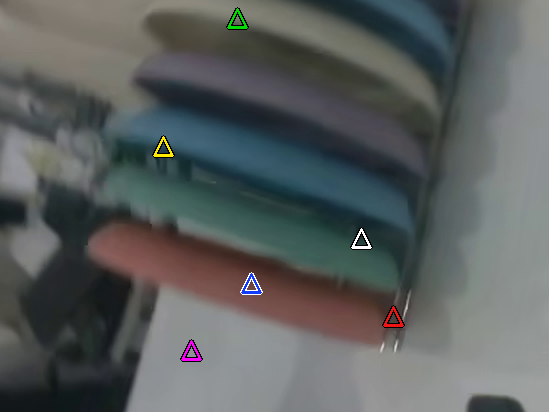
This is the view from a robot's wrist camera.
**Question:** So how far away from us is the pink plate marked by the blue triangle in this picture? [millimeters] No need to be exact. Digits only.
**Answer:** 466

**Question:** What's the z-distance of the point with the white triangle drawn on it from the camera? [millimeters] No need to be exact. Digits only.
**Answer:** 468

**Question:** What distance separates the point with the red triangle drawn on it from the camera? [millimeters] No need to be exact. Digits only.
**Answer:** 526

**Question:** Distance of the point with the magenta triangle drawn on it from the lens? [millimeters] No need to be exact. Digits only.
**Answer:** 836

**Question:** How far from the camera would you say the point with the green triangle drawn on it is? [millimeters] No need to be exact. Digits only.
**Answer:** 435

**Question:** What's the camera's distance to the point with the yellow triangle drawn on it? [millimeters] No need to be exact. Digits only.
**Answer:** 437

